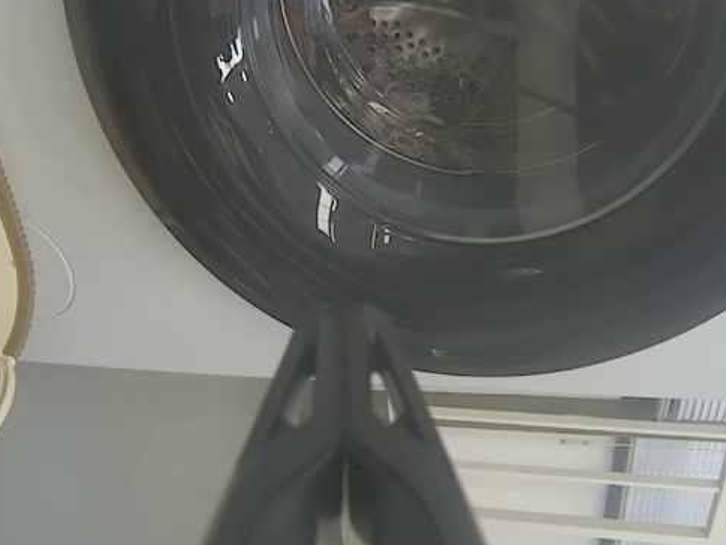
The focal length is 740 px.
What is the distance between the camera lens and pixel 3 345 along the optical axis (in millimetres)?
490

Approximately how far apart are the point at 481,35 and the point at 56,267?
35.8 cm

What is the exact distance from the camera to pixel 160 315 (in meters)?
0.572

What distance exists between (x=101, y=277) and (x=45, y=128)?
0.408ft

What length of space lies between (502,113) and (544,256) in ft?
0.312

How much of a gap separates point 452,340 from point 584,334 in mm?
82

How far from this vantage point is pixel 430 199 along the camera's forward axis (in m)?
0.502

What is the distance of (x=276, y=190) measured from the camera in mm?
456

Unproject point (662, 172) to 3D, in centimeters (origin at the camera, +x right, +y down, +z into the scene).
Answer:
(17.7, -5.8, 43.1)

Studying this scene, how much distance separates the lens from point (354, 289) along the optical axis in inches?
18.99

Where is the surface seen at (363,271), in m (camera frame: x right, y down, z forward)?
(0.000, 0.000, 0.478)

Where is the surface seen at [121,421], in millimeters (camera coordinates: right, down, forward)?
(-294, 182, 922)

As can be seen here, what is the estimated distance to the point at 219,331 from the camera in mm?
573

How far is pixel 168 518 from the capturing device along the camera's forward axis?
1.063 m

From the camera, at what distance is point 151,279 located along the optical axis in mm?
551

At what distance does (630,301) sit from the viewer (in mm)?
453

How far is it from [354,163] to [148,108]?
0.456 feet

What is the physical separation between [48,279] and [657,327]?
437mm
